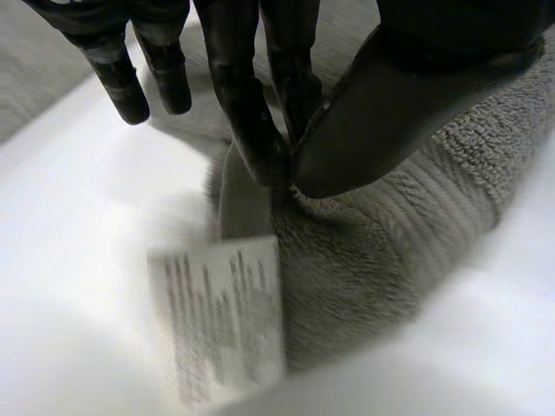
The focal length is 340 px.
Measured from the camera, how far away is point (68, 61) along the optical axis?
59.4 cm

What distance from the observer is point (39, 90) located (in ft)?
1.871

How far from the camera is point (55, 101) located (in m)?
0.591

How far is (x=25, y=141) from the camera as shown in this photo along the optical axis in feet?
1.634

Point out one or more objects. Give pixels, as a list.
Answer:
- towel [389,259]
- white label [225,320]

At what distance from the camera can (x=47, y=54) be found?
56.9 centimetres
